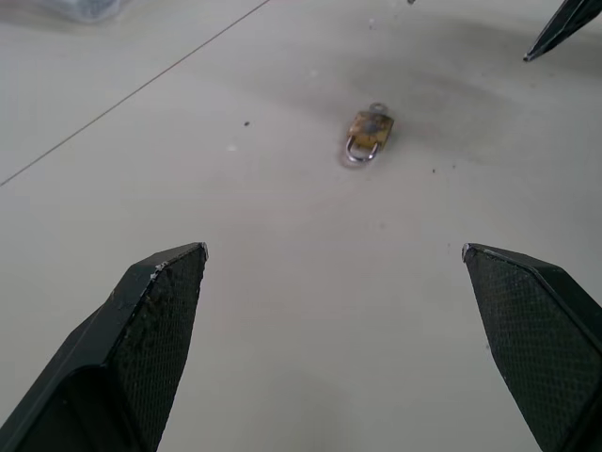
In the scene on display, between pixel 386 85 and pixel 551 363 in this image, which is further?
pixel 386 85

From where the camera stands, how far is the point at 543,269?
7.4cm

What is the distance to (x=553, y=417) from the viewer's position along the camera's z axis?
66 millimetres

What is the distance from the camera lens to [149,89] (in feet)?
0.852

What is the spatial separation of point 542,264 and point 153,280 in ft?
0.257

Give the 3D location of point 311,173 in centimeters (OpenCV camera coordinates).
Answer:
(0.6, -3.0, 21.0)

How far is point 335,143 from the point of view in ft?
0.736

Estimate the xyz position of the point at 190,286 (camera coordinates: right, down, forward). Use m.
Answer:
(-0.027, 0.014, 0.090)

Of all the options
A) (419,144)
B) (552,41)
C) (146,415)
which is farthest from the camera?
(419,144)

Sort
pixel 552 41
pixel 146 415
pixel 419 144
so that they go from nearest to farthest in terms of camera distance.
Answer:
pixel 146 415
pixel 552 41
pixel 419 144

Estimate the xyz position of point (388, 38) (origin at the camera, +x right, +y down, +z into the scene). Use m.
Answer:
(0.069, -0.150, 0.292)

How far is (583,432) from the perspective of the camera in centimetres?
6.1

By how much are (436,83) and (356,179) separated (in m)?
0.109

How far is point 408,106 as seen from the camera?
24.2 cm

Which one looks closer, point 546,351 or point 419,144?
point 546,351

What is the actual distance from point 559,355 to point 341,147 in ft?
0.571

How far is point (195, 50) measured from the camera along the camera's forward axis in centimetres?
29.0

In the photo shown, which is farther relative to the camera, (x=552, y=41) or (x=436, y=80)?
(x=436, y=80)

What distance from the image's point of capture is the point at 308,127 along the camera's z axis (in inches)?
9.17

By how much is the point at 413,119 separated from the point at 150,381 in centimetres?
21.8

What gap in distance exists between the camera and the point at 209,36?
0.301 meters
